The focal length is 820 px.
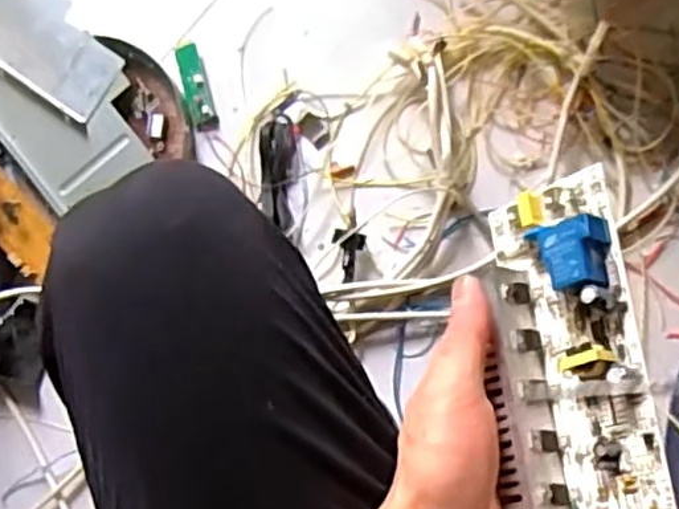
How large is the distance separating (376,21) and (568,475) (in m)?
0.53

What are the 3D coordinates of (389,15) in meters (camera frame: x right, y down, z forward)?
(0.048, -0.228, 0.795)

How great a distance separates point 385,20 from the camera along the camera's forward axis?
2.607 ft

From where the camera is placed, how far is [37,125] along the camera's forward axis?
2.640 feet

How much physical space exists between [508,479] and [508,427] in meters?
0.02

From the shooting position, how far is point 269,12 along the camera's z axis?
812 millimetres

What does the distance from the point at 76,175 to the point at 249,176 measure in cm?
17.0

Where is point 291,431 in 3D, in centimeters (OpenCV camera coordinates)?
(-2.2, 8.2, 37.3)

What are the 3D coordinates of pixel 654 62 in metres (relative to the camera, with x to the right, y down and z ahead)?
(0.278, -0.168, 0.731)

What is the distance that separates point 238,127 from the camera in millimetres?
800

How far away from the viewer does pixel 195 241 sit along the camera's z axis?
0.38 metres

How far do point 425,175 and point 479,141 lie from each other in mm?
59

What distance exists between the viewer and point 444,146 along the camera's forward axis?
0.72 meters

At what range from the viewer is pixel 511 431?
378 mm

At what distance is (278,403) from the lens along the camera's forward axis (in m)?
0.37

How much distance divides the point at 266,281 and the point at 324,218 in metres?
0.40

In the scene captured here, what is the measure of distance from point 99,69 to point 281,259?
1.597 feet

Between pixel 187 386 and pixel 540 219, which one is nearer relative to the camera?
pixel 187 386

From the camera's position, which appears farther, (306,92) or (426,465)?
(306,92)

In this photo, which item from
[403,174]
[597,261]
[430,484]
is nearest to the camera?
[430,484]

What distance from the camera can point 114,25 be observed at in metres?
0.81

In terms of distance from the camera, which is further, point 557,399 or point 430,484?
point 557,399

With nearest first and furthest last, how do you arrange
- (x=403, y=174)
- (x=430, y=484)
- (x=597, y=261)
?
(x=430, y=484) → (x=597, y=261) → (x=403, y=174)
